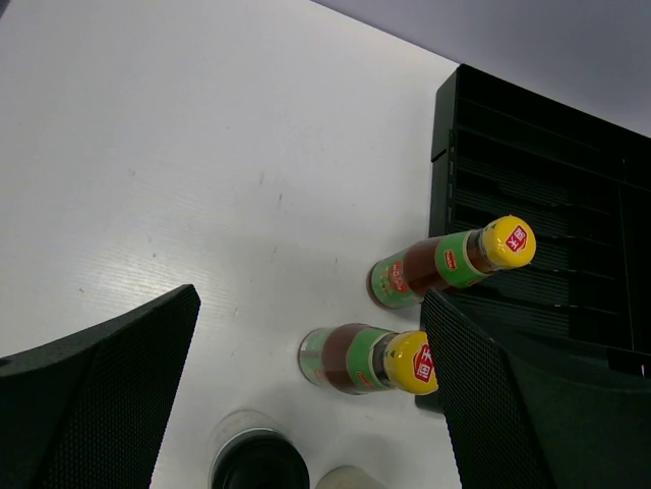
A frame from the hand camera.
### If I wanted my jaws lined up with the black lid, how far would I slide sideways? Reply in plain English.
Looks like 3.2 cm to the left.

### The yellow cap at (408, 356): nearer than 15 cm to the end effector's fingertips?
yes

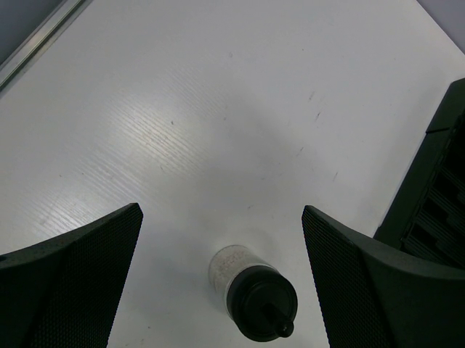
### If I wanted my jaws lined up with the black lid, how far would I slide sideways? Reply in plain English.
Looks like 3.3 cm to the right.

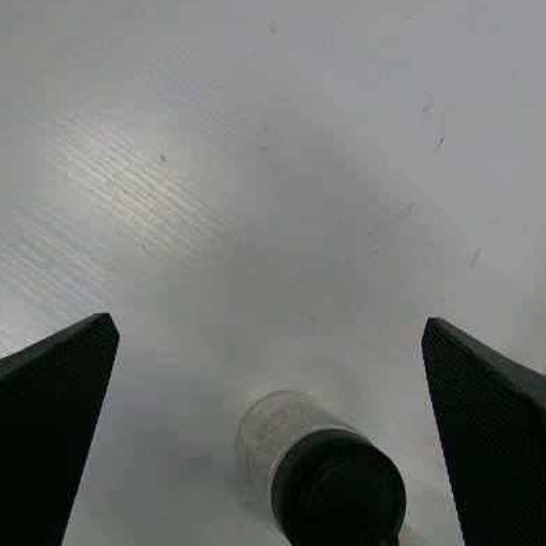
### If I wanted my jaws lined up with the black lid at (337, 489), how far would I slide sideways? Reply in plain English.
Looks like 2.9 cm to the right.

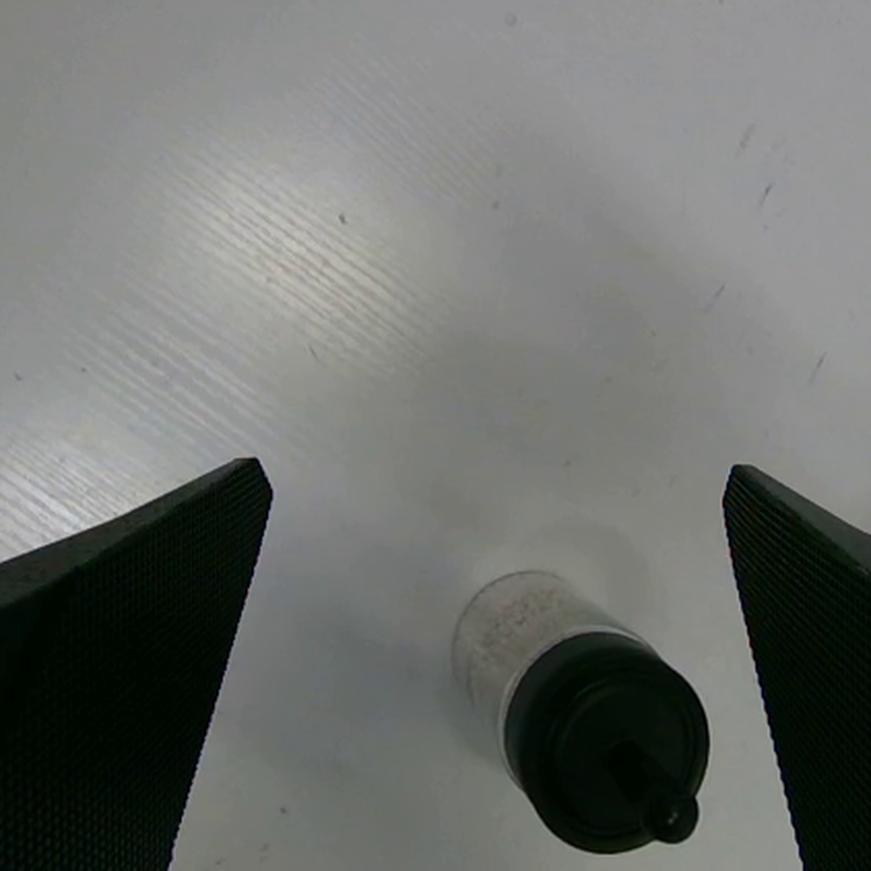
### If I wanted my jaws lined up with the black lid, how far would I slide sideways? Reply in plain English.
Looks like 3.1 cm to the right.

